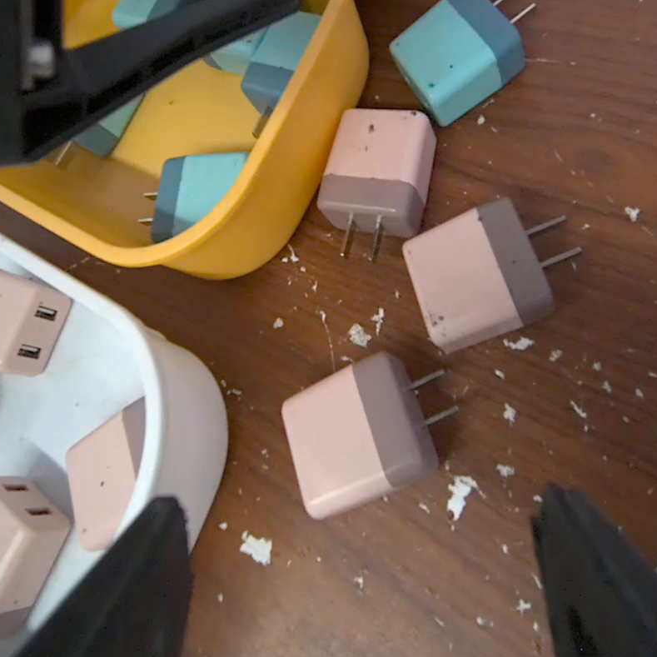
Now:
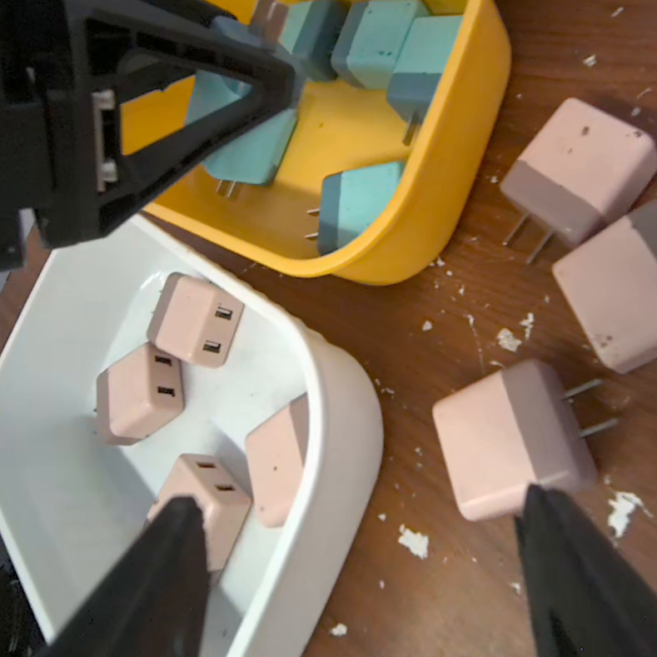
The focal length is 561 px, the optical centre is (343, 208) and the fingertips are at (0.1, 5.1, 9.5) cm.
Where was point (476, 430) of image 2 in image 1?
[326, 425]
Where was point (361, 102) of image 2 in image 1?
[216, 84]
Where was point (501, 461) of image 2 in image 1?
[350, 456]
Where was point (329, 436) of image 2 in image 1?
[167, 443]
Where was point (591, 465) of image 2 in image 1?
[433, 453]
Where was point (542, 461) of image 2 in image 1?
[389, 452]
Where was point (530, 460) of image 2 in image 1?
[377, 451]
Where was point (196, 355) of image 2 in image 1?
[8, 362]
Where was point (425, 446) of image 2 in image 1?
[272, 447]
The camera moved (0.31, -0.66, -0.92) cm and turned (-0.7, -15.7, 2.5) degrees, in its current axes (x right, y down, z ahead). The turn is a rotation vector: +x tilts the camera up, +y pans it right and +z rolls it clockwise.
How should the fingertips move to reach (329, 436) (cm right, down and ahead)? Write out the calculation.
In image 1: (167, 443)
Lens distortion: small, but non-square pixels can throw off triangulation
Estimated depth ~ 20.8 cm
Right of the camera ~ -0.5 cm
Down from the camera ~ 7.9 cm
Offset = (right, down, depth) - fingertips = (-0.5, 7.9, 20.8) - (0.1, 5.1, 9.5) = (-0.6, 2.8, 11.3) cm
Is that point where the fingertips would close? no
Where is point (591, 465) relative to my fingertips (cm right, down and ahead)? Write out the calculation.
In image 1: (433, 453)
Lens distortion: small
Corrected for the turn = (433, 453) rotated by (0.7, 15.7, -2.5) degrees = (613, 458)
Shift in x = 613 - 591 = 22 px
Pixels from centre = 613 - 343 = 270 px
Depth = (focal length * move right - pixels from centre * move ahead) / shift = (561 * 0.31 - 270 * (-0.92)) / 22 = (173.91 - (-248.4)) / 22 = 422.31 / 22 = 19.2 cm
Right of the camera ~ 8.5 cm
Down from the camera ~ 8.2 cm
Offset = (right, down, depth) - fingertips = (8.5, 8.2, 19.2) - (0.1, 5.1, 9.5) = (8.4, 3.1, 9.7) cm
Is that point where the fingertips would close? no
